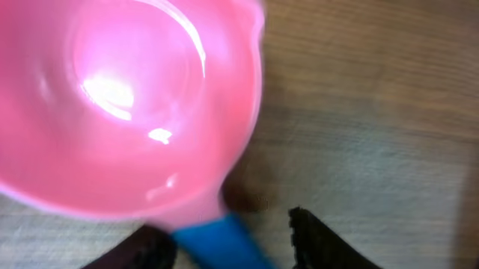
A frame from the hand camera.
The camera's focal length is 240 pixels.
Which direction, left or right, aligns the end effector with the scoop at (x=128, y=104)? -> Left, I think.
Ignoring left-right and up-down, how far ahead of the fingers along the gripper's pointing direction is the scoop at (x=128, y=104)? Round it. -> Roughly 1 centimetre ahead of the tips.
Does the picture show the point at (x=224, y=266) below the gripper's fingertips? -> Yes.
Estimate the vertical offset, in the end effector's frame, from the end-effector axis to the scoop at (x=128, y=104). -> Go 4.4 cm up.
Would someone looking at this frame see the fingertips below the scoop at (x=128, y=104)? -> Yes.
